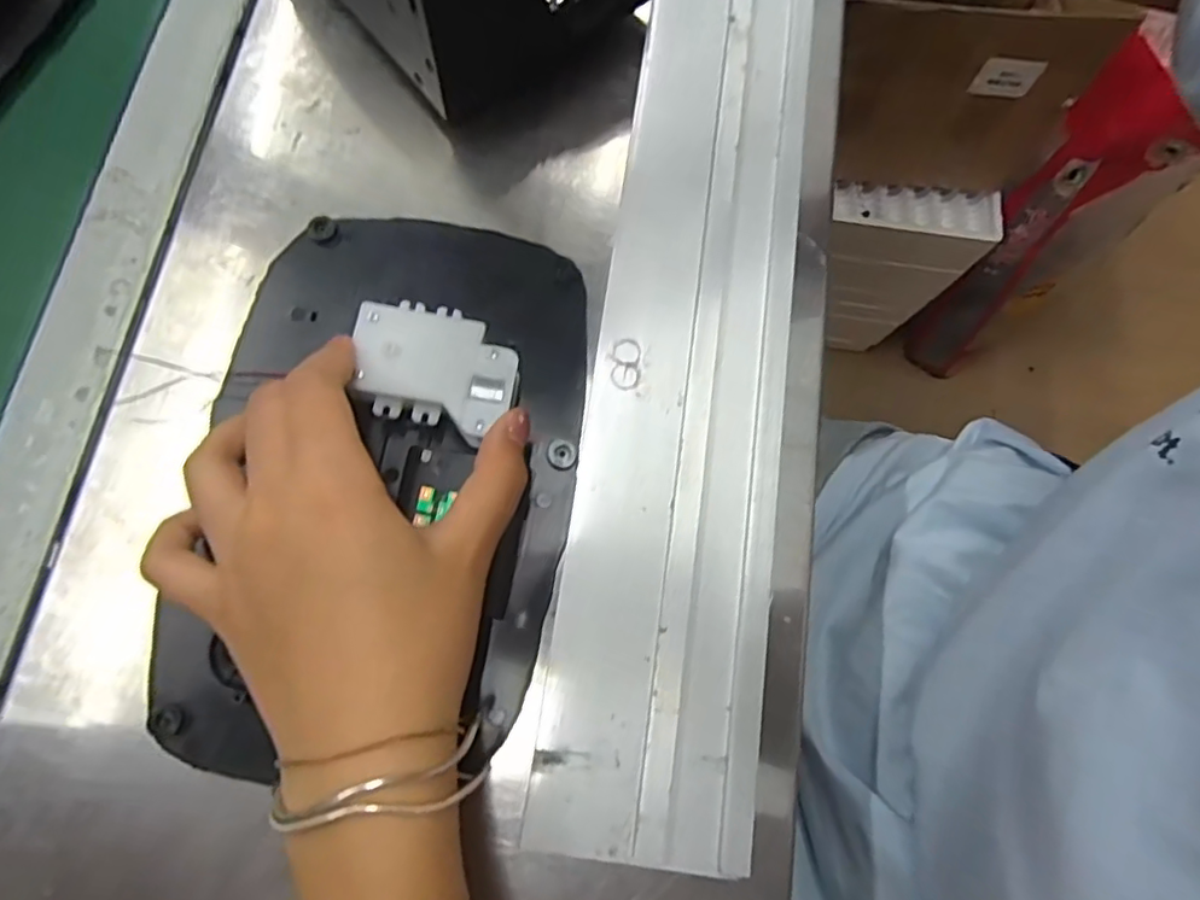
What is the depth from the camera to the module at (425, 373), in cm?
26.0
